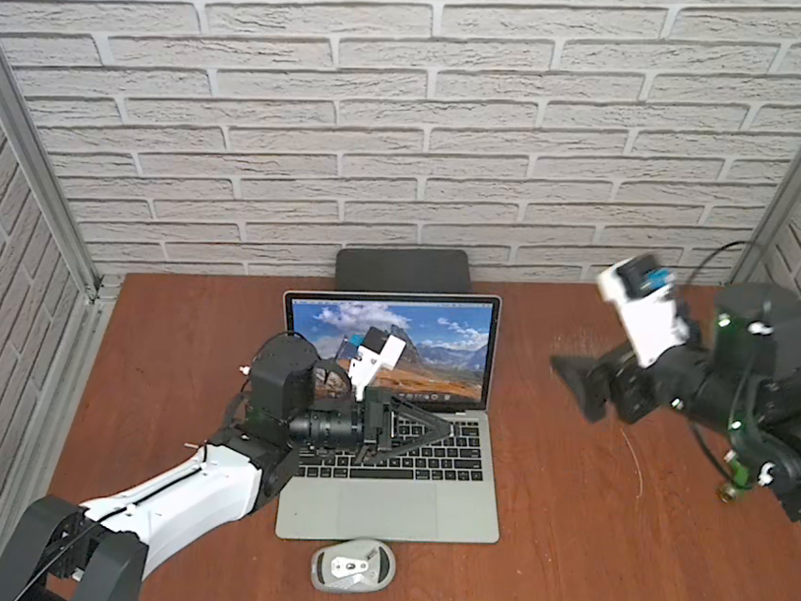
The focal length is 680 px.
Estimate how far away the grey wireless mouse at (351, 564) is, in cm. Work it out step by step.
Physical size: about 11.2 cm
Endpoints: (307, 564), (395, 564)
Apparent size = 395 - 307 = 88 px
Distance from the camera = focal length * physical size / apparent size = 680 * 11.2 / 88 = 86.5 cm
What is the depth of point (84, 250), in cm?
120.1
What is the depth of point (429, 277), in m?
1.191
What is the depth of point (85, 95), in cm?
99.0
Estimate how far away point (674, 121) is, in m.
1.023
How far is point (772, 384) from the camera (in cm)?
49.2
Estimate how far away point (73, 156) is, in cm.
106.7
